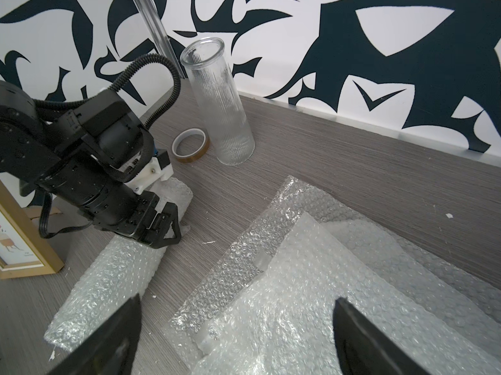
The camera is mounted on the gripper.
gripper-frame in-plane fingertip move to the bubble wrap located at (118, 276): Left by 17.3 cm / down by 15.2 cm.
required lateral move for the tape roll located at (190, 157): Left.
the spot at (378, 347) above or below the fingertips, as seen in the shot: Below.
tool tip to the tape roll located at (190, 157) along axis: 39.3 cm.
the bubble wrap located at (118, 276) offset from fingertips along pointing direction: 15.2 cm.
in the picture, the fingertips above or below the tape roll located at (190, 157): Below.
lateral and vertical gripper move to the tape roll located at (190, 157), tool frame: Left by 11.6 cm / down by 7.6 cm.
